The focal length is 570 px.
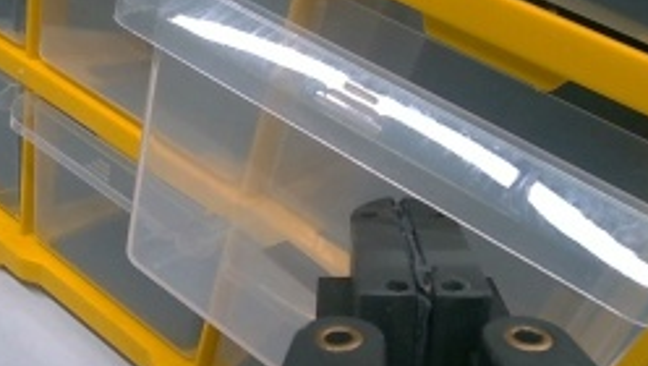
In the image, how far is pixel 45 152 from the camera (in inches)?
9.53

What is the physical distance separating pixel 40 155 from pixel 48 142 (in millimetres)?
27

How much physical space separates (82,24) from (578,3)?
0.18 metres

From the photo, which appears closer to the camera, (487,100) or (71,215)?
(487,100)

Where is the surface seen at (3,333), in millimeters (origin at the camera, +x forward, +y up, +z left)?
(269, -71, 150)

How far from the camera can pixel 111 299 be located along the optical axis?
271mm

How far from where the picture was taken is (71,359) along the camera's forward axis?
0.874 feet

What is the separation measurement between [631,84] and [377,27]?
0.223 ft

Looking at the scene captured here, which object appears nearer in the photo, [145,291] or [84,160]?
[84,160]

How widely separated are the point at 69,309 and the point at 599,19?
27.1cm

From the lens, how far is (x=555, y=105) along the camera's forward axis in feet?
0.47

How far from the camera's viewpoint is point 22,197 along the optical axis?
0.28m

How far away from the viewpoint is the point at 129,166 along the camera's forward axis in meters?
0.23

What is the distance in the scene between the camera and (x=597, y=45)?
129 mm

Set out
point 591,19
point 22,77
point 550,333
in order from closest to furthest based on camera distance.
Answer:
point 550,333 < point 591,19 < point 22,77

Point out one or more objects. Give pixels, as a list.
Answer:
- clear drawer (411, 158)

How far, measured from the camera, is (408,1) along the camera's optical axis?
15.1cm

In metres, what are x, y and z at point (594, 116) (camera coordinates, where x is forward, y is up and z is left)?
(0.138, 0.016, -0.067)
